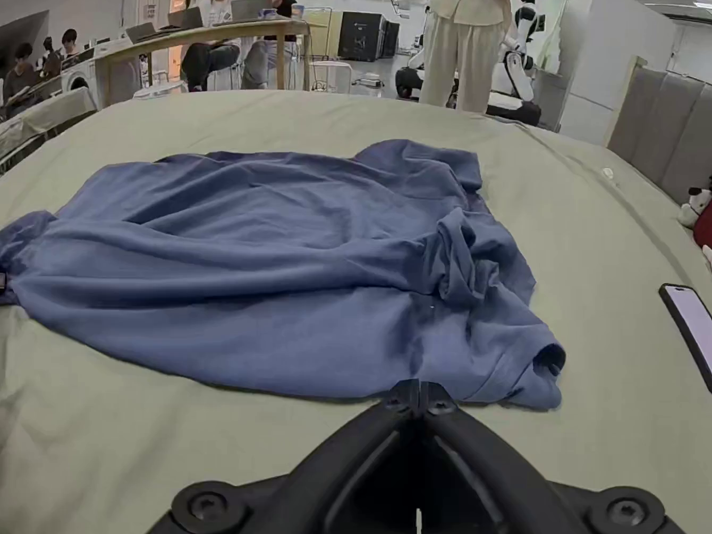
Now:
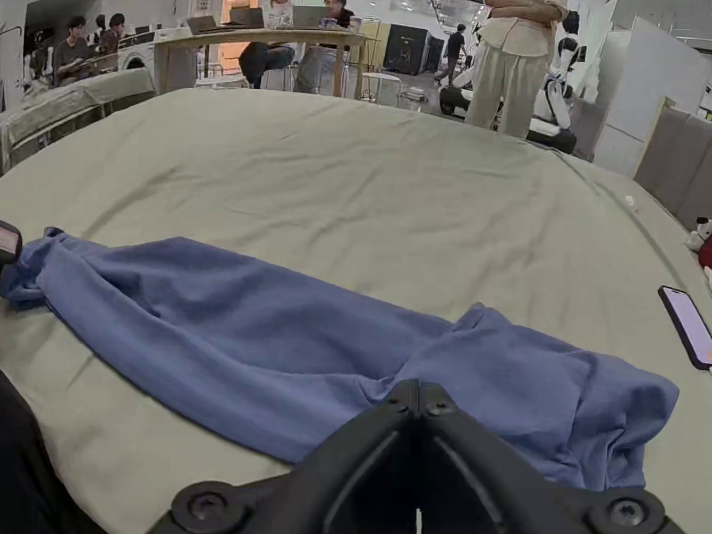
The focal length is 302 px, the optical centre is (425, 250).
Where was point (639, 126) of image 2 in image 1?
[606, 94]
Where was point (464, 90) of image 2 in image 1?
[419, 70]
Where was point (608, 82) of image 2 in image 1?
[570, 51]
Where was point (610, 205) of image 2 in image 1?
[588, 181]
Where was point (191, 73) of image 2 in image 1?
[134, 84]
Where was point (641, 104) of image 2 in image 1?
[606, 71]
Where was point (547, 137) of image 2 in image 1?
[509, 111]
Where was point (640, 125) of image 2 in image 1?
[607, 93]
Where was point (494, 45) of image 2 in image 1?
[445, 16]
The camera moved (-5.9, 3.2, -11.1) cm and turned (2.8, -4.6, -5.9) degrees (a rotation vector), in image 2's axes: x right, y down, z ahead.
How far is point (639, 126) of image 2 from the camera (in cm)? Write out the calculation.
Match in image 1: (606, 94)
Lens distortion: too large to triangulate
Depth by eye ≈ 239.4 cm
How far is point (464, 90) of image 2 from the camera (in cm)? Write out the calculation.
Match in image 1: (419, 70)
Lens distortion: too large to triangulate
Depth by eye ≈ 329.8 cm
